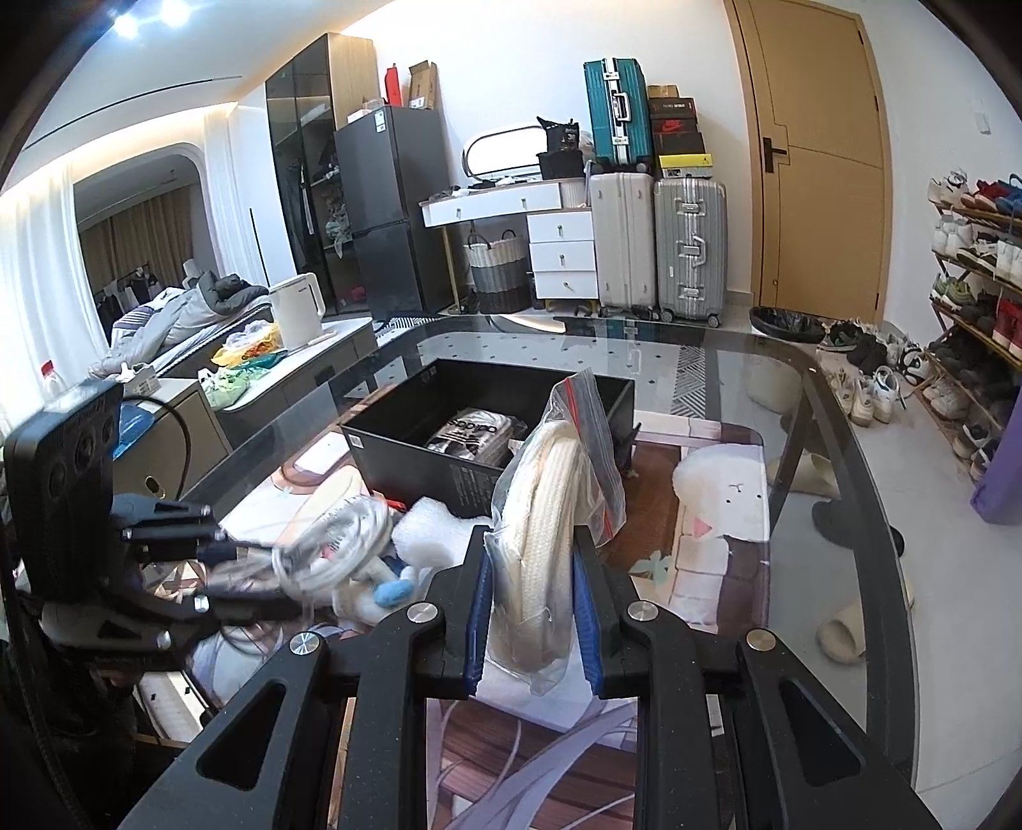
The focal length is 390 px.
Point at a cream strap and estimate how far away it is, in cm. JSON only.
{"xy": [534, 548], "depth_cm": 10.1}
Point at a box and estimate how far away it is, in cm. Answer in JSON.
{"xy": [438, 477], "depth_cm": 22.7}
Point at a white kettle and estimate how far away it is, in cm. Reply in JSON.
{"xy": [299, 309], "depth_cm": 102.1}
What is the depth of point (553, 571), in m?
0.101
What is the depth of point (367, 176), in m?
1.867
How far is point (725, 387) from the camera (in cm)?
40.4
